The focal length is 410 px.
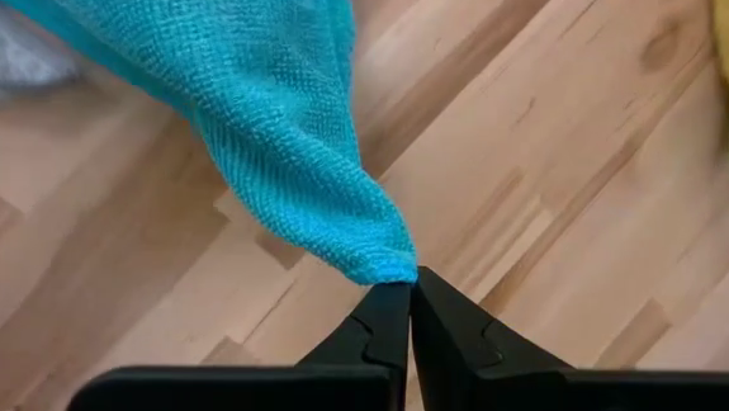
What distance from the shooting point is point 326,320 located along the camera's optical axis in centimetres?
20.5

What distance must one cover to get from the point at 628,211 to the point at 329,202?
0.20 m

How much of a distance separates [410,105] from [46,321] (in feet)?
0.60

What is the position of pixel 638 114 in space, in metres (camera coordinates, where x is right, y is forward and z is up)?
(0.155, 0.226, 0.051)

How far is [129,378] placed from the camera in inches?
1.40

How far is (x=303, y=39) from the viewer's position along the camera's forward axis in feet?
0.49

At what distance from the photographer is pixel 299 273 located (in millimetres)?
197

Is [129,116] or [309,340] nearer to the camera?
[129,116]

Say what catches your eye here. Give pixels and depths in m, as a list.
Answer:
- wooden table [564, 199]: 0.225 m
- teal towel [269, 112]: 0.131 m

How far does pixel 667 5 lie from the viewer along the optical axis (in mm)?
218

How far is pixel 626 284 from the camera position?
247 mm

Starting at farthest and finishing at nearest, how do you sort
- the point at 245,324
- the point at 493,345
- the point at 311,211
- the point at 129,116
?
the point at 245,324
the point at 129,116
the point at 311,211
the point at 493,345

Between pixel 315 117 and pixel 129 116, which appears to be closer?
pixel 315 117

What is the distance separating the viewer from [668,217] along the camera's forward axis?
0.24m

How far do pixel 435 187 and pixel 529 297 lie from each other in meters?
0.09

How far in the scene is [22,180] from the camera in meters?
0.16

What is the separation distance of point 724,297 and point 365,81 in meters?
0.29

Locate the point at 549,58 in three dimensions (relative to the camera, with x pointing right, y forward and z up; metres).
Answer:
(0.095, 0.207, 0.075)
